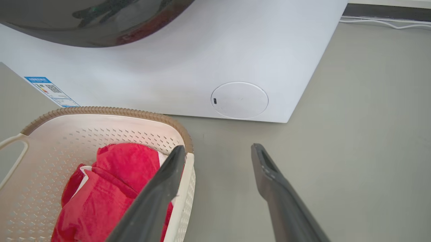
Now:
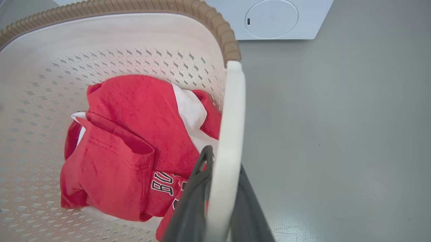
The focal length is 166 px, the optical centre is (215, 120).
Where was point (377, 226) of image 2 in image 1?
out of view
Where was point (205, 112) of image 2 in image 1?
out of view
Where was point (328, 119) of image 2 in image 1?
hidden
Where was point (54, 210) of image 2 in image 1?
out of view
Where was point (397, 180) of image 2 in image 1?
out of view
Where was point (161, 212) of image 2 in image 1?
out of view
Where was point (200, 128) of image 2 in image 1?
out of view
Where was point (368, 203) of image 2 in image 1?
out of view
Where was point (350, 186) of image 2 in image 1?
out of view
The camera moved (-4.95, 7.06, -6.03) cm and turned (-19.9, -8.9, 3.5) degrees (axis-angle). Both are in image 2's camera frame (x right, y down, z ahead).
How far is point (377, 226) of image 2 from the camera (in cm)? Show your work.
Same point in image 1: out of view, so can't triangulate
Depth ≈ 29.7 cm
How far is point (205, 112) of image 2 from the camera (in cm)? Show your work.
Same point in image 1: out of view, so can't triangulate
Depth ≈ 17.7 cm
